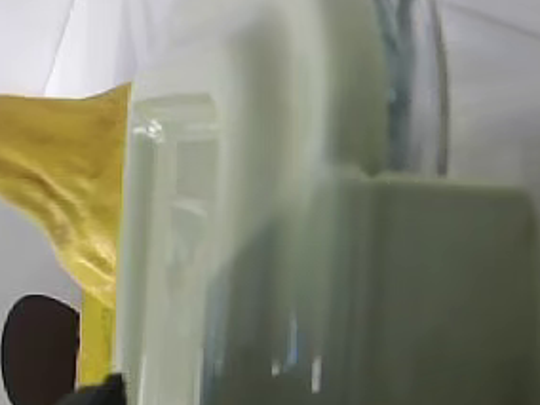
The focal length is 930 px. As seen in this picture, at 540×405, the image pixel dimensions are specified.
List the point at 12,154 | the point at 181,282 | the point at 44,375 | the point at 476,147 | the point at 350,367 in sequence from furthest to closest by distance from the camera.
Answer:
the point at 44,375 → the point at 12,154 → the point at 476,147 → the point at 181,282 → the point at 350,367

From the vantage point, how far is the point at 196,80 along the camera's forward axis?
0.131m

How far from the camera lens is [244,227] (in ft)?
0.362

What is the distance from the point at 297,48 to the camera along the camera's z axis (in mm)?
109

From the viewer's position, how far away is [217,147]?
0.124 meters

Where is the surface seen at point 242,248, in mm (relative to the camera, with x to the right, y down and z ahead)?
(-3, 5, 110)

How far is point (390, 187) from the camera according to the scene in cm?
9.7

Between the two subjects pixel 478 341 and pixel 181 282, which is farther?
pixel 181 282

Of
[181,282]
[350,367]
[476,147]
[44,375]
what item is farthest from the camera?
[44,375]

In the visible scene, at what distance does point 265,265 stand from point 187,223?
0.034 meters

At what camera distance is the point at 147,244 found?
0.160 metres

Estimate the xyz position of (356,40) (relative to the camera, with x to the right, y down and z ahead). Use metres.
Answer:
(0.010, -0.018, 0.105)

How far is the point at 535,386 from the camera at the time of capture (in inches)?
4.25

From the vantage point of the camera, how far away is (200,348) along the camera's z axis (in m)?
0.119

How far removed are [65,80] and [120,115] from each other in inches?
23.19

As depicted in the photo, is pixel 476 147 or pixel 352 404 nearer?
pixel 352 404

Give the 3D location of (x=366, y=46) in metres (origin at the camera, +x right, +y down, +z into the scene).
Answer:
(0.011, -0.017, 0.104)

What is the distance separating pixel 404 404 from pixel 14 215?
1.231ft

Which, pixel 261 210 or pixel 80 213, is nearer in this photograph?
pixel 261 210

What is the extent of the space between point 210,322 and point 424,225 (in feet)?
0.101

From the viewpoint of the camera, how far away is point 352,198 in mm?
97
